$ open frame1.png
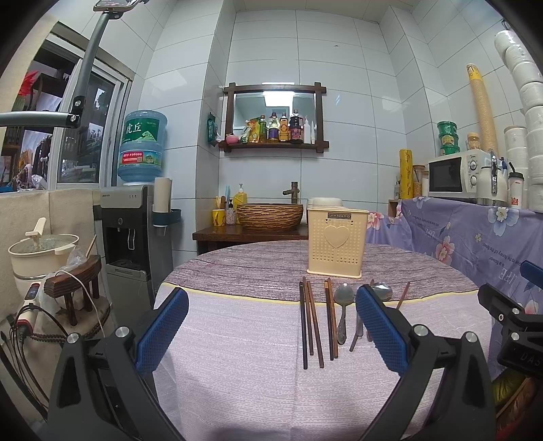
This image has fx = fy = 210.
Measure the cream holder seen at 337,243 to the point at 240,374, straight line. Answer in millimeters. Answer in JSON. {"estimate_mm": 350}
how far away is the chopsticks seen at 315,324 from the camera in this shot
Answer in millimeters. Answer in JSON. {"estimate_mm": 276}
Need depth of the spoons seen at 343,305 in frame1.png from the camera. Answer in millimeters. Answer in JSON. {"estimate_mm": 324}
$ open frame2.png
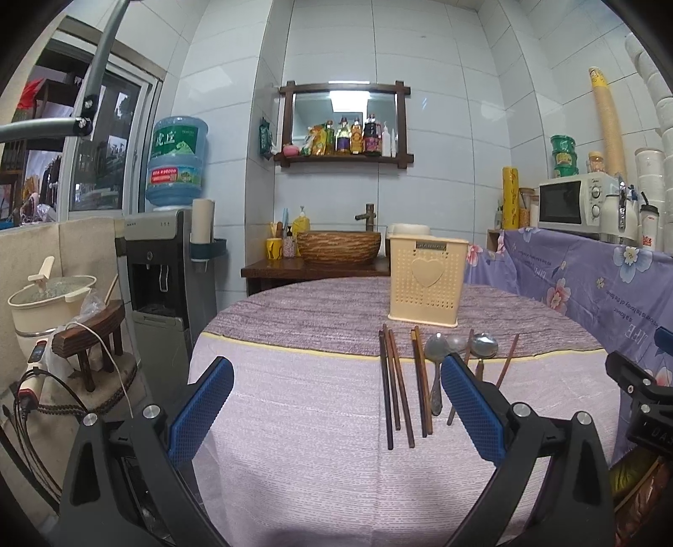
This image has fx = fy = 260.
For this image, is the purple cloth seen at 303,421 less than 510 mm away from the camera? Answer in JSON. {"estimate": true}
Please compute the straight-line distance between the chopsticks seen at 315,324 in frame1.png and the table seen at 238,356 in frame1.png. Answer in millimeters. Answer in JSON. {"estimate_mm": 124}
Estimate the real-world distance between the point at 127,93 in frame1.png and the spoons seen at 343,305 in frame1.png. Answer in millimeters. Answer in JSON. {"estimate_mm": 1543}
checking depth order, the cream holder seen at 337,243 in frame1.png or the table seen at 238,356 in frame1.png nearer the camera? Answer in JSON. {"estimate": "table"}
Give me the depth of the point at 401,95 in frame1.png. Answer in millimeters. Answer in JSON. {"estimate_mm": 1253}
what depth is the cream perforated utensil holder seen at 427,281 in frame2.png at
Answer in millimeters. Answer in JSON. {"estimate_mm": 432}
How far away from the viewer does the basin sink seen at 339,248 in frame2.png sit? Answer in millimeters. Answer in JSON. {"estimate_mm": 1023}
